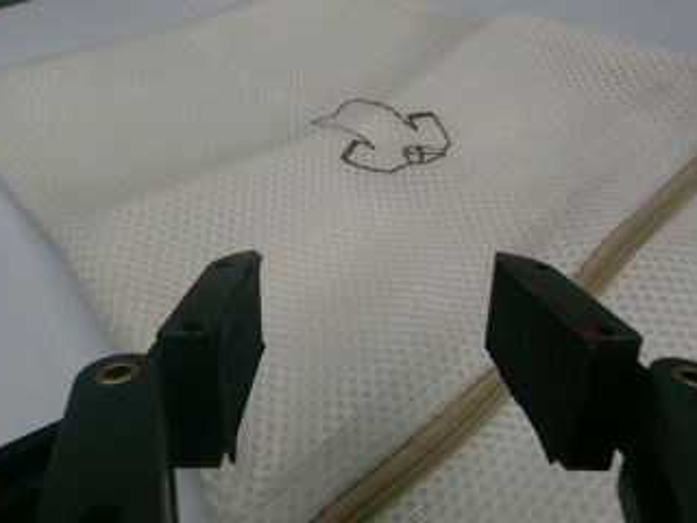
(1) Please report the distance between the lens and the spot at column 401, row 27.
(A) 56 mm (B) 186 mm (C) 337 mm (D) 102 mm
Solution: C
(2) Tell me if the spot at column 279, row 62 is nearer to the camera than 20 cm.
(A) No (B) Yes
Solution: A
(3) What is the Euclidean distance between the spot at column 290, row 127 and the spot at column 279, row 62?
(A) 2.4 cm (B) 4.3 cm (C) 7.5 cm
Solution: C
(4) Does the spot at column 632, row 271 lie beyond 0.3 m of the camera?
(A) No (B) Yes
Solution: A
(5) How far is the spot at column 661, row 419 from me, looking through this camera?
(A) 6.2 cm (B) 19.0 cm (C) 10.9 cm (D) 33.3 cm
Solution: A
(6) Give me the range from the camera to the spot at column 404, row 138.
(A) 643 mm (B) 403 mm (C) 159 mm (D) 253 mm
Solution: D
